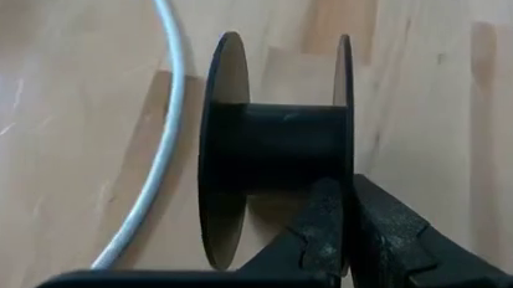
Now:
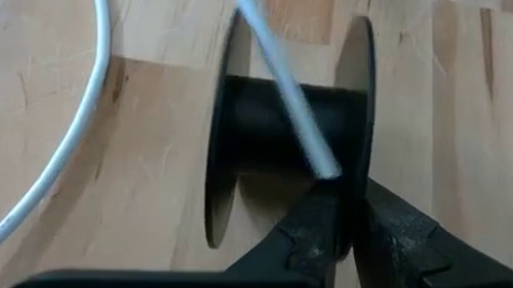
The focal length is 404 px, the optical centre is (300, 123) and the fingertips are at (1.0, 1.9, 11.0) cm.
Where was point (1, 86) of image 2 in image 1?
[65, 98]
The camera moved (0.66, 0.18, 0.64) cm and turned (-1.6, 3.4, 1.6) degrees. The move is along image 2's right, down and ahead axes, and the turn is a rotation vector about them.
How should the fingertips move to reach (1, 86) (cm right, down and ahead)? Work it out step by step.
Match in image 1: (65, 98)
Lens distortion: small
Without the rotation = (65, 98) rotated by (1.6, -3.4, -1.6) degrees = (30, 93)
Disparity in x = 30 - 1 = 29 px
Pixels from centre = 30 - 300 = -270 px
Depth = (focal length * move right - pixels from centre * move ahead) / disparity = (404 * 0.66 - (-270) * 0.64) / 29 = (266.64 - (-172.8)) / 29 = 439.44 / 29 = 15.2 cm
Right of the camera ~ -11.4 cm
Down from the camera ~ -1.4 cm
From the fingertips = (right, down, depth) - fingertips = (-11.4, -1.4, 15.2) - (1.0, 1.9, 11.0) = (-12.4, -3.3, 4.2) cm
Between the fingers? no
